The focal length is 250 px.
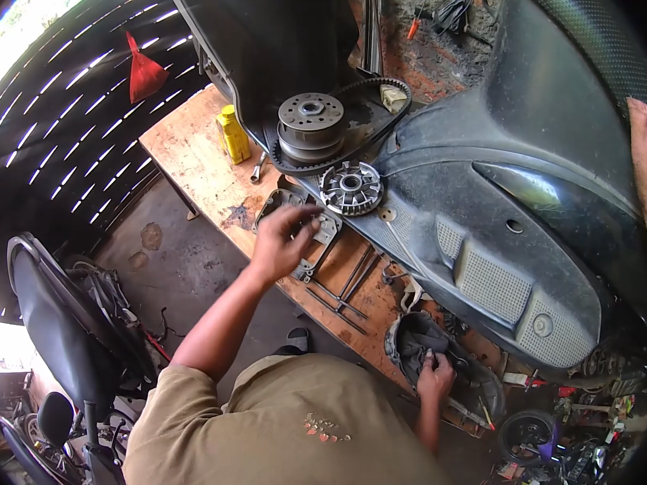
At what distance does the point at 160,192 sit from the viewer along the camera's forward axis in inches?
53.38

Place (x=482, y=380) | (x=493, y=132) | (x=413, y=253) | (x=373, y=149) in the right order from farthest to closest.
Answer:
(x=482, y=380) → (x=373, y=149) → (x=413, y=253) → (x=493, y=132)

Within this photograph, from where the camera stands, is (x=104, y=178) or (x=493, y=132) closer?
(x=493, y=132)

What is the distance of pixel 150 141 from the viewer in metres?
0.674

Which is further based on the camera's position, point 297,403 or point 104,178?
point 104,178

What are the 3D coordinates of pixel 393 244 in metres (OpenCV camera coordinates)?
(0.100, 0.002, 0.349)

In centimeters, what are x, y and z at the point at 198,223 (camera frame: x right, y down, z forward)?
(-74.5, -11.4, 135.3)

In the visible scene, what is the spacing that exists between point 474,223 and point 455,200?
0.123 ft

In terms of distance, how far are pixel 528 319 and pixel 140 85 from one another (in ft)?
4.809

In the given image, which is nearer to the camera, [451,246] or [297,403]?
[297,403]

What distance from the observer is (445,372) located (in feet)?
1.380

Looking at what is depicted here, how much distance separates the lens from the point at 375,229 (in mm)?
371

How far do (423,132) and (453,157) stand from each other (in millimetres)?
77

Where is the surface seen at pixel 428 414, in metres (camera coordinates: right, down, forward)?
(0.216, 0.345, 0.380)

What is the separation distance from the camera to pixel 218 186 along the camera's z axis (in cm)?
66.6

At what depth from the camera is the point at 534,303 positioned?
0.216 meters

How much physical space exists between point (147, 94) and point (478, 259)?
1451 millimetres

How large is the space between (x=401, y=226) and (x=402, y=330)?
0.301 metres

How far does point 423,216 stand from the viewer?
0.339m

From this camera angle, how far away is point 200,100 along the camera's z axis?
76.5cm

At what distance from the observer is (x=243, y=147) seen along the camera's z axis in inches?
25.14

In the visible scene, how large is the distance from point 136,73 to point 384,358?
1.483m

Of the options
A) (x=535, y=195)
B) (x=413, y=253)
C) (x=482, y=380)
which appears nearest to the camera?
(x=535, y=195)
